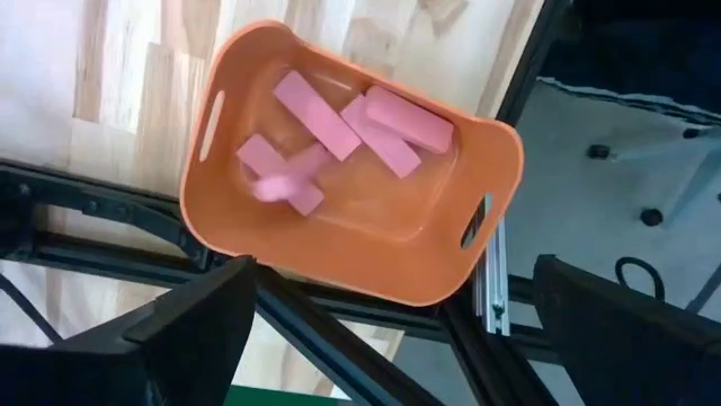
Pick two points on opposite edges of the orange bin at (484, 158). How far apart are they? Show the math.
Physical size ≈ 20.5 cm
Opposite edges: (200, 115), (485, 243)
Size in pixels = sqrt((485 - 200)^2 + (243 - 115)^2) = 312 px
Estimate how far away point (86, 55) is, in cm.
25.4
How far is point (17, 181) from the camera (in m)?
0.257
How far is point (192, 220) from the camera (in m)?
0.225
